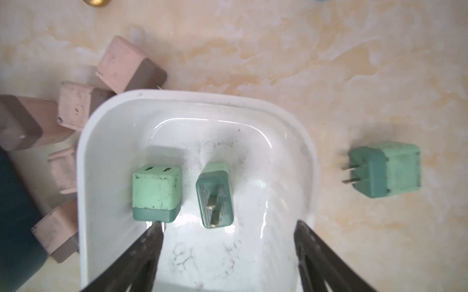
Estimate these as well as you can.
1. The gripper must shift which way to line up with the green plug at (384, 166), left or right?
Looks like right.
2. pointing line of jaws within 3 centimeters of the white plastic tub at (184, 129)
no
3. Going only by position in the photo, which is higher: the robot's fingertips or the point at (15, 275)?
In the photo, the robot's fingertips appear higher than the point at (15, 275).
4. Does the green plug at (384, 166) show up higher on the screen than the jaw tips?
Yes.
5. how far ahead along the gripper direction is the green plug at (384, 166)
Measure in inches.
Roughly 2.3 inches.
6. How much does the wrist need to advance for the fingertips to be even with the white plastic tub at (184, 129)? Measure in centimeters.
Estimated 9.5 centimeters.
